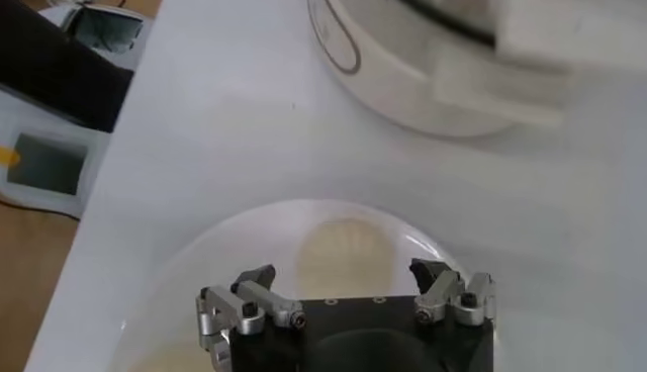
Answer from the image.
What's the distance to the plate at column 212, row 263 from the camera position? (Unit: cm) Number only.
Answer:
27.4
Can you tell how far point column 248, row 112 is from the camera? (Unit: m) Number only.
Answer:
0.327
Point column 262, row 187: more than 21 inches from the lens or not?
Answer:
nope
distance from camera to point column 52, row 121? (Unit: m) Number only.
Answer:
0.805
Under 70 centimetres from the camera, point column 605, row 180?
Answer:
yep
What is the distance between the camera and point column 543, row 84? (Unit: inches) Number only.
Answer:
8.3
